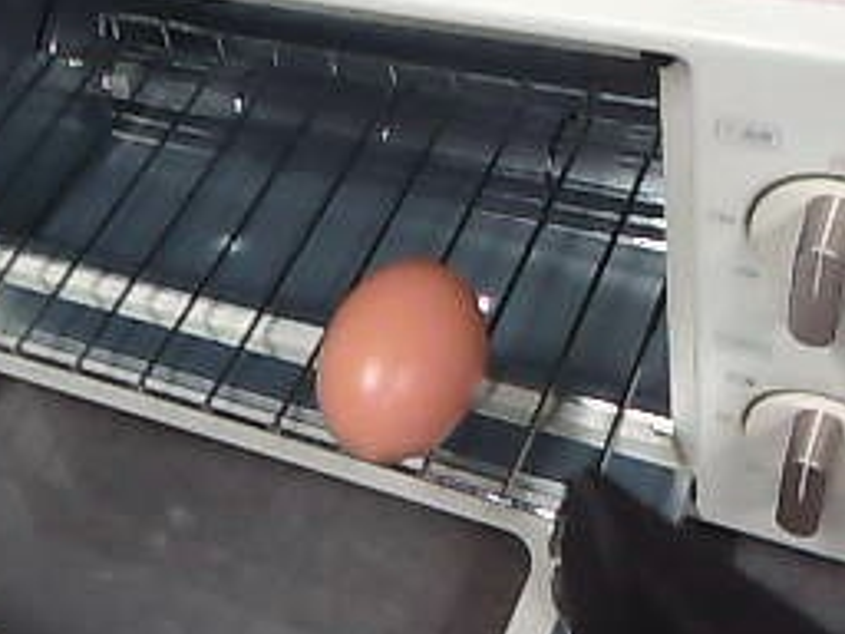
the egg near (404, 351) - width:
4 cm
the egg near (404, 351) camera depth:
40 cm
